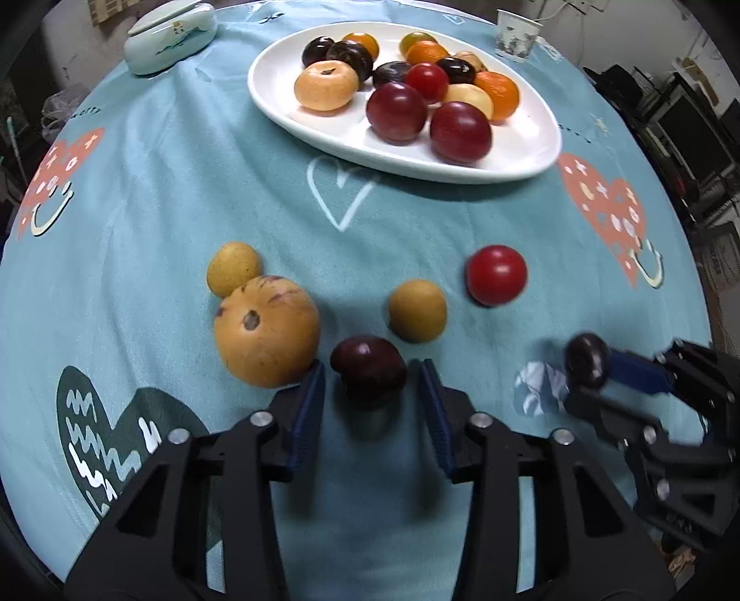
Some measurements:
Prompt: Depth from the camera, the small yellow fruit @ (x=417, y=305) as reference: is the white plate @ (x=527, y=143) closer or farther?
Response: Farther.

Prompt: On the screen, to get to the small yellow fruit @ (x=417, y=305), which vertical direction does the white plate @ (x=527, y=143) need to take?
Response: Down.

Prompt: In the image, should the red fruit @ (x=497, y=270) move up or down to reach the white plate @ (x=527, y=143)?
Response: Up.

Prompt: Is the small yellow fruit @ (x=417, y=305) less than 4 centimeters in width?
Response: Yes.

